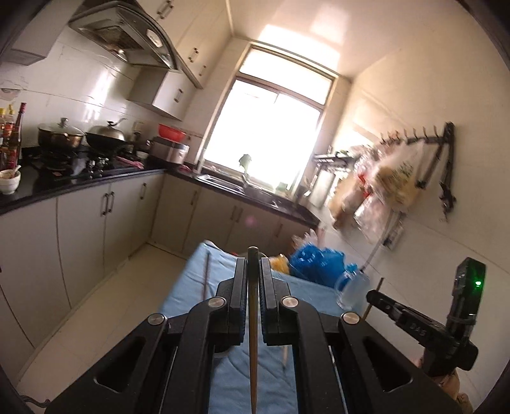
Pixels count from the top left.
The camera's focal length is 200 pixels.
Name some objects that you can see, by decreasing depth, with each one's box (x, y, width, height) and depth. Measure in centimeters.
- red plastic basin: [158, 124, 28, 18], 174.7 cm
- silver rice cooker: [149, 136, 40, 28], 148.9 cm
- hanging plastic bag: [333, 179, 35, 50], 111.3 cm
- blue plastic bag: [289, 244, 68, 44], 93.9 cm
- black wok: [86, 132, 47, 22], 88.5 cm
- hanging plastic bag: [354, 194, 37, 50], 87.0 cm
- cooking pot: [86, 118, 46, 35], 86.5 cm
- hanging plastic bag: [368, 141, 57, 70], 66.6 cm
- clear plastic bottle: [337, 270, 33, 41], 65.2 cm

